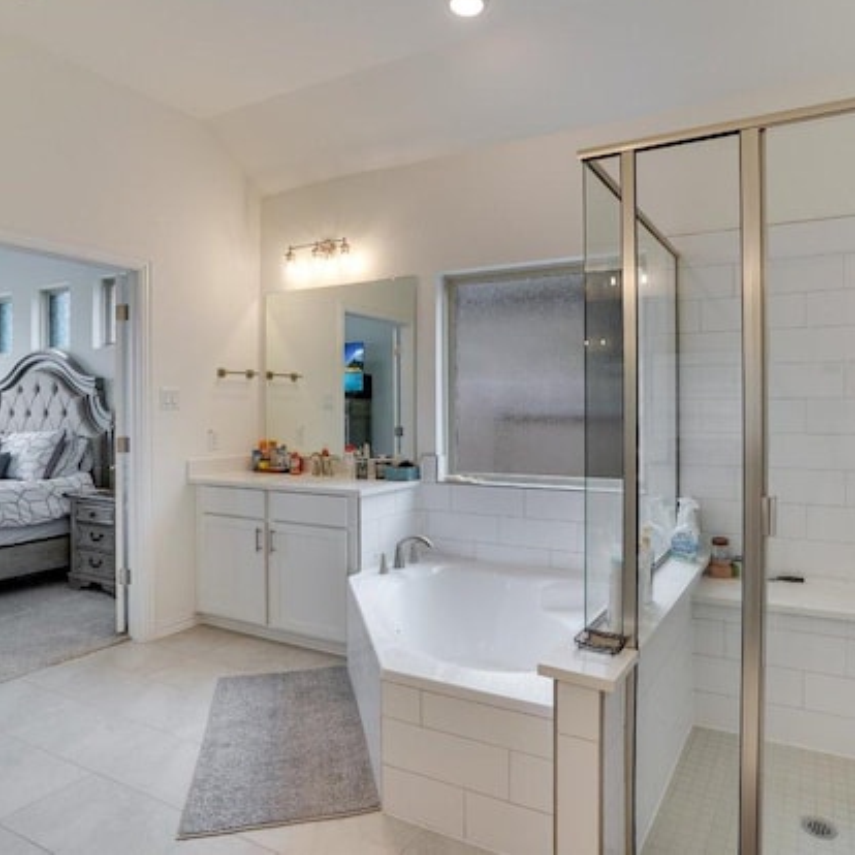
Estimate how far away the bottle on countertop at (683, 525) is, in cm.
224.0
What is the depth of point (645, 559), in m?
1.834
